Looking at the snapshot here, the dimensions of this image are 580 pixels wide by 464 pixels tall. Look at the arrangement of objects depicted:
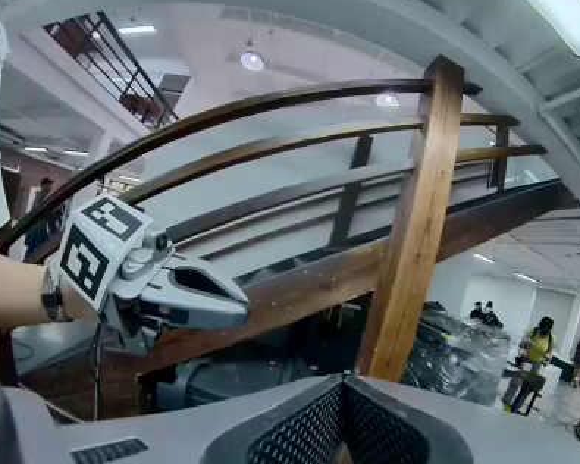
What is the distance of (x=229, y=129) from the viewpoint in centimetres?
221.9

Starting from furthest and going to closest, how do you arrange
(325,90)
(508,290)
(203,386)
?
1. (508,290)
2. (325,90)
3. (203,386)

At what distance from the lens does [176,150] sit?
2.188m

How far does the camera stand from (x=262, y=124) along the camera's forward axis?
2.234 metres

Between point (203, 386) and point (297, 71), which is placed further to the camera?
point (297, 71)

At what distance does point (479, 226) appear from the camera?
2.909ft

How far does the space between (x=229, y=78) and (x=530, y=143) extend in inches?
109.90

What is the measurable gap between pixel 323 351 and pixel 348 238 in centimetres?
126.3

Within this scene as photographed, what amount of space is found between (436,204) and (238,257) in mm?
1823

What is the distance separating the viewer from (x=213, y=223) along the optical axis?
766mm

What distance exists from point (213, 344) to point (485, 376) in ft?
4.762

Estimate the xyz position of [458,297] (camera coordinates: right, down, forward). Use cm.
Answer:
(207.4, 77.6, 215.4)

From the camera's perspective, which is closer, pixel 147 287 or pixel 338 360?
pixel 147 287

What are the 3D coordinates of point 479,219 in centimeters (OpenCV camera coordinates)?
(96.0, -9.9, 88.9)

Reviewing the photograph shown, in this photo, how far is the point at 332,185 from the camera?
0.781 meters

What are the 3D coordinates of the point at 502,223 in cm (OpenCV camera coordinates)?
(116.6, -9.2, 89.1)

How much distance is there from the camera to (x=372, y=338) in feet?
2.429

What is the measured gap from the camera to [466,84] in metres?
0.843

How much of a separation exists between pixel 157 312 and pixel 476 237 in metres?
1.269

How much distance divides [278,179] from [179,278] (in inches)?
79.74

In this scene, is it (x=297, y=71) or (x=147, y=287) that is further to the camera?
(x=297, y=71)

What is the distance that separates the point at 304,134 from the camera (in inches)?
31.18

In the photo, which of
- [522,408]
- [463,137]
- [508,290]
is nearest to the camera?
[522,408]
